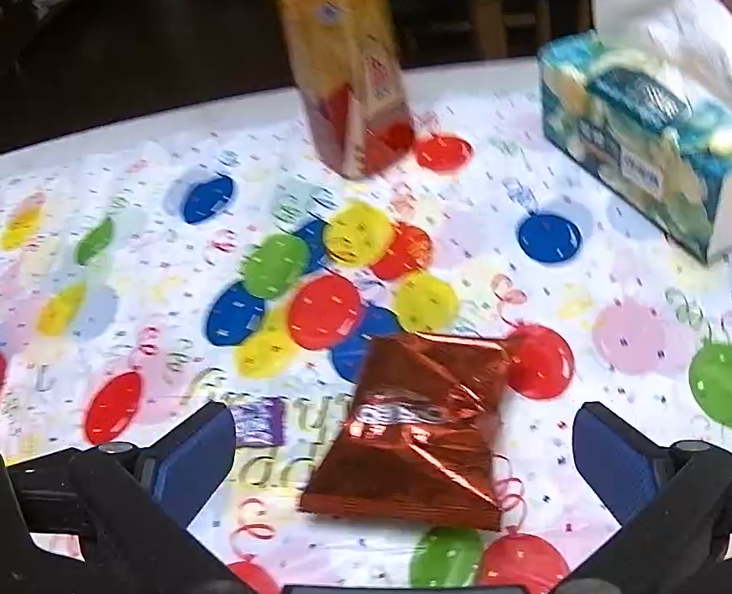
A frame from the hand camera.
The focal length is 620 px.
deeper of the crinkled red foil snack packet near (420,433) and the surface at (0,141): surface at (0,141)
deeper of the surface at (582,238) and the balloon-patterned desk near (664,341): surface at (582,238)
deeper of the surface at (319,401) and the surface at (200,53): surface at (200,53)
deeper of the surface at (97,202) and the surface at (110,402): surface at (97,202)
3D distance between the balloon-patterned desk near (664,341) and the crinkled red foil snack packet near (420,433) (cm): 13.8
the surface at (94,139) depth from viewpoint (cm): 54.4
